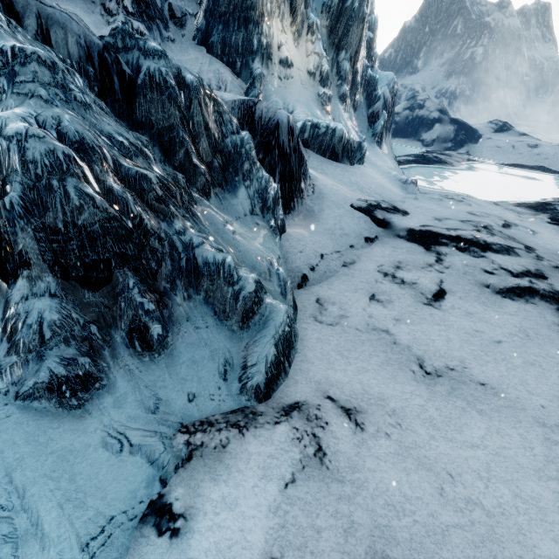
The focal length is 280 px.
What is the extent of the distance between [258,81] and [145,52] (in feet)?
28.1

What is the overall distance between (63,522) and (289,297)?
397 cm

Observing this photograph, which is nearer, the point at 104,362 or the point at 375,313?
the point at 104,362

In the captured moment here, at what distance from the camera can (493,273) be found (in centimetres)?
737

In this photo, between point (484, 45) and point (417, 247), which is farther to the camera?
point (484, 45)

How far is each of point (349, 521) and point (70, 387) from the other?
3.19 metres

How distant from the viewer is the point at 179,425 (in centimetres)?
333

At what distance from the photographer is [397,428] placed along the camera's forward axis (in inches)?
150

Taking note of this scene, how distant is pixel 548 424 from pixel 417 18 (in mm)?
107544

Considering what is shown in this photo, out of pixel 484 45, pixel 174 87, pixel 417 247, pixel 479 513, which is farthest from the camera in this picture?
pixel 484 45

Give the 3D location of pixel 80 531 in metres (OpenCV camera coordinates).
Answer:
(-1.73, 2.20, 2.44)

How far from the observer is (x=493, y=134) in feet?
127

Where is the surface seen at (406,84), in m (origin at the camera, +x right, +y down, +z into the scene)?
(32.88, -50.51, 72.31)

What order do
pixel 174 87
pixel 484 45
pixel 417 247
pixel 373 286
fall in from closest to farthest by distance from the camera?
pixel 174 87 < pixel 373 286 < pixel 417 247 < pixel 484 45

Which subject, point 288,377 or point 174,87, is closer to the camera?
point 288,377

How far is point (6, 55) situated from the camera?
3295 mm

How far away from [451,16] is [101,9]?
101 m

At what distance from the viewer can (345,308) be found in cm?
590

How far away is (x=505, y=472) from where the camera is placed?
349 cm

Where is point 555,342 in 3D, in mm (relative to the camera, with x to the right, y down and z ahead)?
(5571, 1276, 5633)

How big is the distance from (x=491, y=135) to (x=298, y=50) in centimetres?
3795

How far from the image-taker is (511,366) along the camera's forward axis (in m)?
4.94

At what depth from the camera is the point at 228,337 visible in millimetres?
4125
